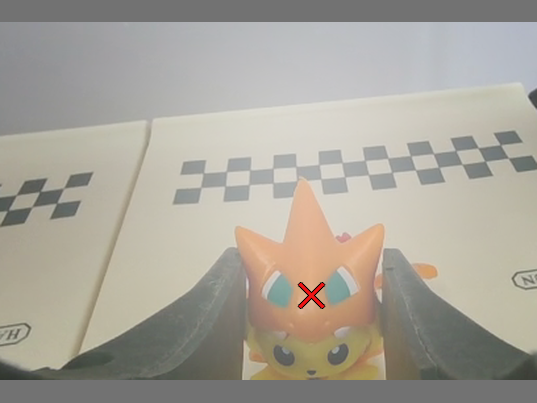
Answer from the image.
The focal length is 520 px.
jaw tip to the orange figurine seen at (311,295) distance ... 2.5 centimeters
